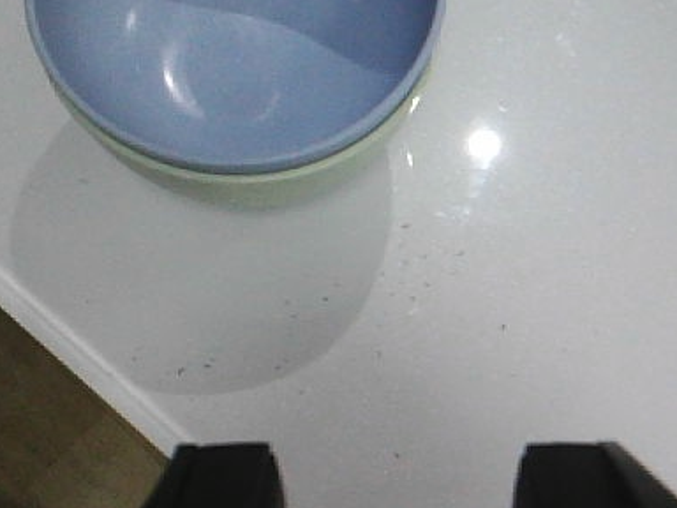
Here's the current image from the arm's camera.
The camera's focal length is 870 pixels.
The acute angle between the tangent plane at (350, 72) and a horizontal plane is 28 degrees.
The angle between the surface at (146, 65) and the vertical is 49 degrees.
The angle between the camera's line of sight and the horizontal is 65 degrees.
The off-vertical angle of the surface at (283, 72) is 83 degrees.
